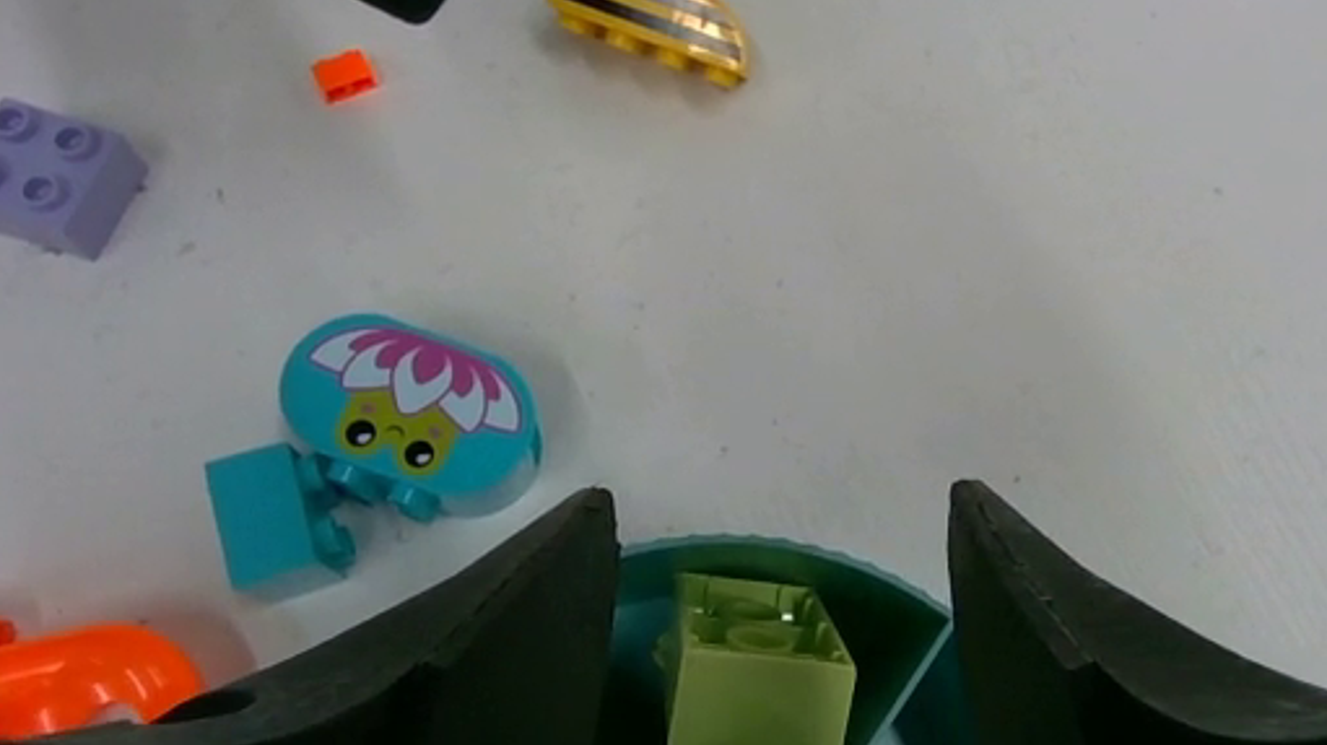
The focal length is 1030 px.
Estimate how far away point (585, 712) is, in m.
0.13
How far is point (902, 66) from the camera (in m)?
0.36
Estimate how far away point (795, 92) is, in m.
0.34
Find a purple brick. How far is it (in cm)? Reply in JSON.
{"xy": [61, 177], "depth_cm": 26.6}
